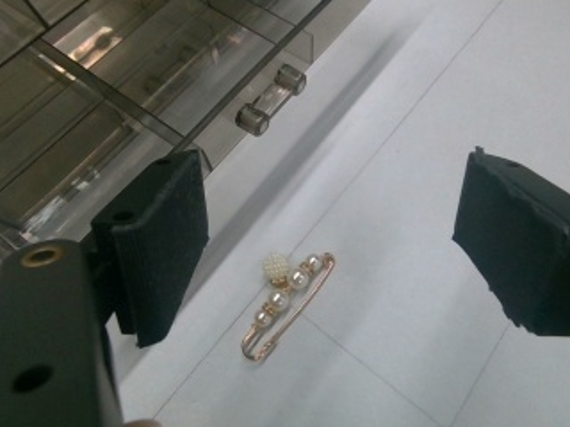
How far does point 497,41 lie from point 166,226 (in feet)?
0.744

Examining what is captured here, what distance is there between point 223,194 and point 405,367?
115 mm

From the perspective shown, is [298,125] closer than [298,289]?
No

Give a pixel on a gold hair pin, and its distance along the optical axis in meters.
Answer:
[285, 301], 0.165 meters

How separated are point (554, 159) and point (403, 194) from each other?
79 mm

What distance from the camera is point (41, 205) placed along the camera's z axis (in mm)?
191

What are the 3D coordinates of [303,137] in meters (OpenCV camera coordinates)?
(0.010, -0.040, 0.204)

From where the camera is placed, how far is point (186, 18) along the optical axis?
0.649 ft

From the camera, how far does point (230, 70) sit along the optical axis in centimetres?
22.8

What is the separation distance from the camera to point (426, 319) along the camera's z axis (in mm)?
161

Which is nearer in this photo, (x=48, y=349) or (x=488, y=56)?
(x=48, y=349)

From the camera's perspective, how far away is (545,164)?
18.4 centimetres

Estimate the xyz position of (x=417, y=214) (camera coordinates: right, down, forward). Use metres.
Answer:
(0.063, 0.000, 0.180)

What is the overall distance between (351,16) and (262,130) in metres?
0.082

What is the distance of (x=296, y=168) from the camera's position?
7.74 inches

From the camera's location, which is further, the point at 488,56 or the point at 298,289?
the point at 488,56

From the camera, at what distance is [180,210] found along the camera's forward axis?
9.2 cm

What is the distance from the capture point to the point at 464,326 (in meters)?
0.158
